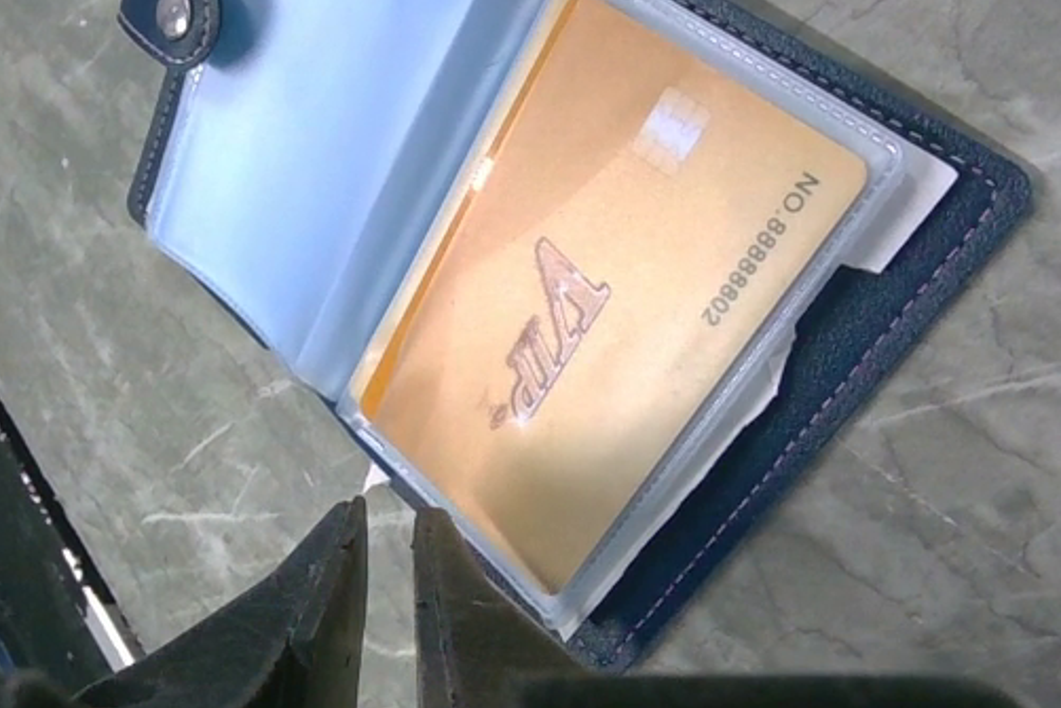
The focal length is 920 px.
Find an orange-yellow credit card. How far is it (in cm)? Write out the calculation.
Position in the image: (609, 330)
Edge pixels: (447, 217), (715, 384)
Size in the image = sqrt((715 - 447)^2 + (384 - 217)^2) = 316 px
Physical size: about 5.4 cm
Distance = focal length * physical size / size in the image = 920 * 5.4 / 316 = 15.7 cm
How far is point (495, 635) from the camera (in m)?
0.089
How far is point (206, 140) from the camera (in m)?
0.188
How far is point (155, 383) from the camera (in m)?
0.237
